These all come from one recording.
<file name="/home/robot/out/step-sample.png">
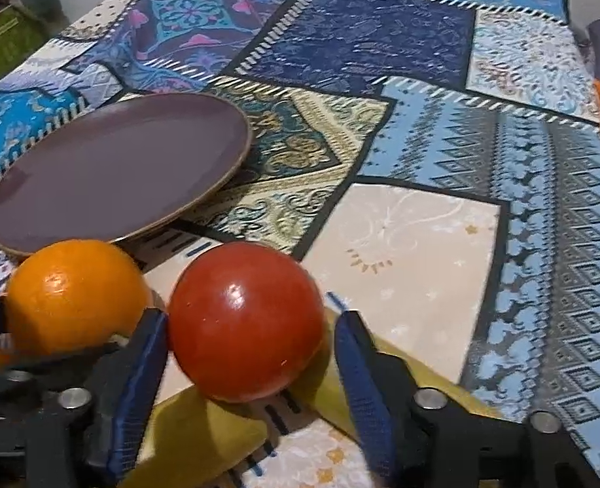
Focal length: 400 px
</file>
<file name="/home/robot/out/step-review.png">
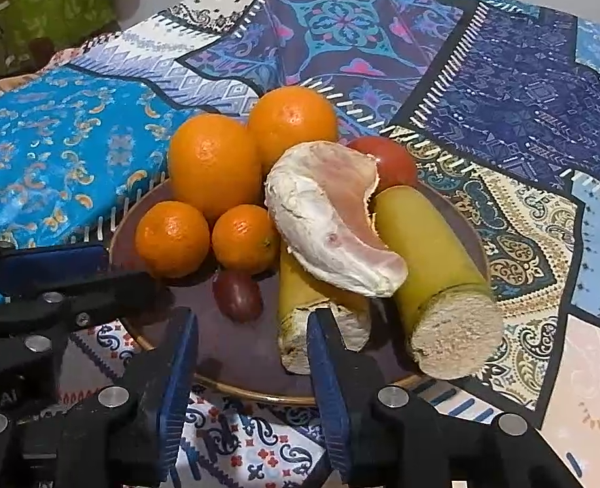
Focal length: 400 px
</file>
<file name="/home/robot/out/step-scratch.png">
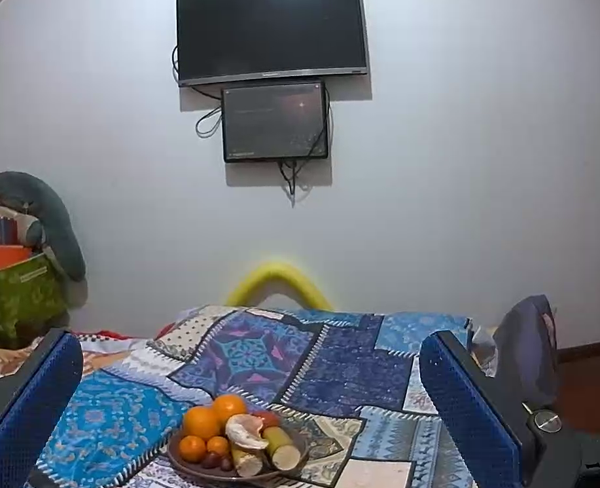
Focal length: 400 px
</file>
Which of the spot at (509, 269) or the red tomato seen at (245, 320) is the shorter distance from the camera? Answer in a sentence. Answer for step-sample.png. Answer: In the comparison between the spot at (509, 269) and the red tomato seen at (245, 320), the closer to the camera is the red tomato seen at (245, 320).
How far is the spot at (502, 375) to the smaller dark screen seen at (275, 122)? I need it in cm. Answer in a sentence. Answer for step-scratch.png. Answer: The segment joining the spot at (502, 375) and the smaller dark screen seen at (275, 122) has a length of 130.0 cm.
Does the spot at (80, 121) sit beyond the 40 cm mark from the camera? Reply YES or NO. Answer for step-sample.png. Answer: NO
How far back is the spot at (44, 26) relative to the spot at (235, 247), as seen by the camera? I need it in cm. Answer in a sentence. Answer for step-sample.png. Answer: From the camera, the spot at (44, 26) is more distant than the spot at (235, 247) by 108.8 cm.
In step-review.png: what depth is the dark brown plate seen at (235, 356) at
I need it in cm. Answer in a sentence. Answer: From where the picture was taken, the dark brown plate seen at (235, 356) is about 15.8 cm away.
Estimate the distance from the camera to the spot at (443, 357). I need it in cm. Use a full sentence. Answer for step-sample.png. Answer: The distance from the camera to the spot at (443, 357) comes out to 15.8 cm.
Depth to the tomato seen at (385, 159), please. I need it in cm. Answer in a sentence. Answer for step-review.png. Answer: The picture puts the tomato seen at (385, 159) at a depth of 21.8 cm.
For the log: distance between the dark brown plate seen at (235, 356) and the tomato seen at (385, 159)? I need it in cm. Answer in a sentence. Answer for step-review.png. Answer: The tomato seen at (385, 159) lies at a distance from the dark brown plate seen at (235, 356) of about 13.2 cm.
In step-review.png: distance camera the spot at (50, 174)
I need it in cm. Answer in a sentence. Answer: Seen from the camera, the spot at (50, 174) lies at a depth of 22.5 cm.
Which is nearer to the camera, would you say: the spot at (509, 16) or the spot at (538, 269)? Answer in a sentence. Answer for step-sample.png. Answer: Between the spot at (509, 16) and the spot at (538, 269), the one more in the foreground is the spot at (538, 269).
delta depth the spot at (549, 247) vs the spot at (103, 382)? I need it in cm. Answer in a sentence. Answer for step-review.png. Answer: Compared with the spot at (103, 382), the spot at (549, 247) is farther from the lens by 5.5 cm.
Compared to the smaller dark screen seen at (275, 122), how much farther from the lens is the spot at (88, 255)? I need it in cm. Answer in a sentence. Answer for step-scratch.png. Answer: Seen from the camera, the spot at (88, 255) lies further off than the smaller dark screen seen at (275, 122) by about 23.6 cm.
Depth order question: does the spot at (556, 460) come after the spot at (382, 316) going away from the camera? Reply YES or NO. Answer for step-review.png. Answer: NO
